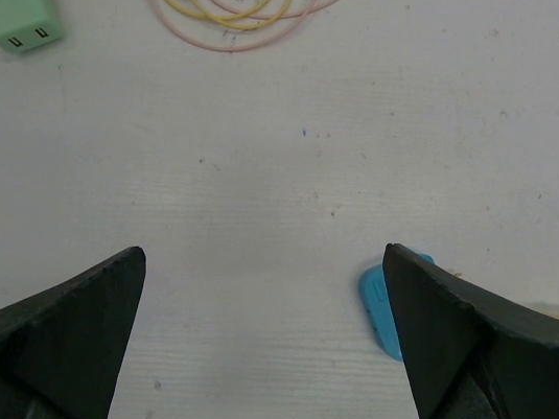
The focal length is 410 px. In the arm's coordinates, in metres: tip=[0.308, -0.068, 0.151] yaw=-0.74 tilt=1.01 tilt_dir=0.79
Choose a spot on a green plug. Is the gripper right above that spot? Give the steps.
Green plug: pixel (17, 10)
Going straight down, the gripper lands at: (260, 252)
Error right in the picture ≈ -0.162 m
Error up in the picture ≈ 0.155 m
Picture right, in the arm's axes = (cos(yaw), sin(yaw)) = (cos(-0.74), sin(-0.74)) = (0.738, -0.674)
Picture up, in the arm's axes = (-sin(yaw), cos(yaw)) = (0.674, 0.738)
Move = error right × picture right + error up × picture up = -0.162 × (0.738, -0.674) + 0.155 × (0.674, 0.738) = (-0.015, 0.224) m
Target = tip + move = (0.308, -0.068) + (-0.015, 0.224) = (0.293, 0.156) m
Length of the move = √((-0.015)² + 0.224²) = 0.225 m
Lined up (within 0.02 m)? 0.225 ≥ 0.02, so no
